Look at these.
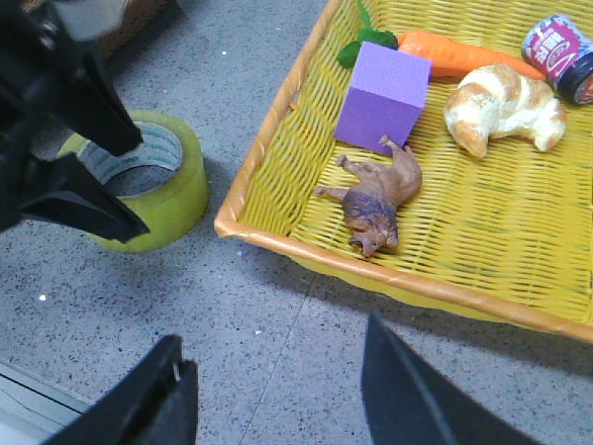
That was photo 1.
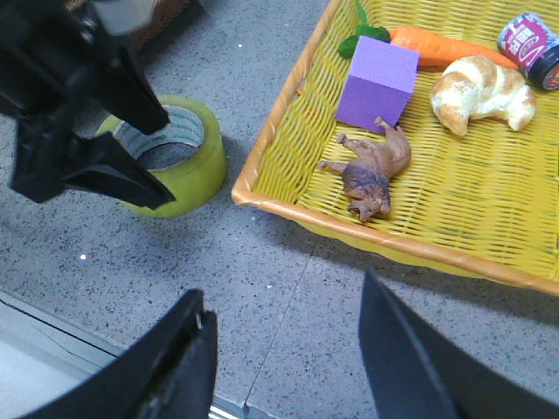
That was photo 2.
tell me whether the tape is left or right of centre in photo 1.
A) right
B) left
B
